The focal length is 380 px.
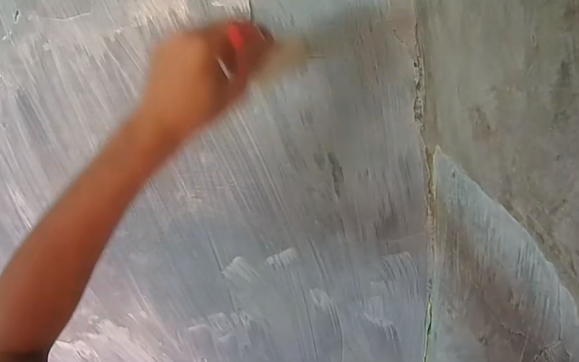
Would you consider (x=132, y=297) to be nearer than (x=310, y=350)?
Yes

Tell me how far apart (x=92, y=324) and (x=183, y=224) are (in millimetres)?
294

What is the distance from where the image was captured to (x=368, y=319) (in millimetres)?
623

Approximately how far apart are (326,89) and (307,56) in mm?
47

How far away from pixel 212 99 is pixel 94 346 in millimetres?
589

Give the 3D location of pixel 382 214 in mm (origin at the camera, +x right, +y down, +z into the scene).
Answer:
(133, 48, 529)

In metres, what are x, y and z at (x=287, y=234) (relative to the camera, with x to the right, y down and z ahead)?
(-0.003, 0.076, 0.531)

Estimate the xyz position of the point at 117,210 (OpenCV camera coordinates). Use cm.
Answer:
(-13.6, 2.4, 27.8)

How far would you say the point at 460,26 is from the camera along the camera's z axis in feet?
1.096

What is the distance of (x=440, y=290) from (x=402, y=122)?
291mm

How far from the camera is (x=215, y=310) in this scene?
1.916 feet

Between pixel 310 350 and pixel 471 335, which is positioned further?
pixel 310 350

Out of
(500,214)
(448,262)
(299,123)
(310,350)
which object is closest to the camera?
(500,214)

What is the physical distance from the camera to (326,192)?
507 millimetres

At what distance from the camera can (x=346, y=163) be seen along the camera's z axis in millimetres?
495

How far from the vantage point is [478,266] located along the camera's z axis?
0.426 m

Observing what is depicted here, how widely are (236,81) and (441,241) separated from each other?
1.313 feet

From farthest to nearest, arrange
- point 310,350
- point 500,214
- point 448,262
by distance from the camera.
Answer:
point 310,350 > point 448,262 > point 500,214

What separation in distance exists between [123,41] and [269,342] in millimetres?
538

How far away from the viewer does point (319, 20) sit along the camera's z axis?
412mm

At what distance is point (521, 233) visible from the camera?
0.317 metres

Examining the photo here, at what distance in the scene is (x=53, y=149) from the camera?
44.1 cm

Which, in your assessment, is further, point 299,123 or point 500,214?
point 299,123
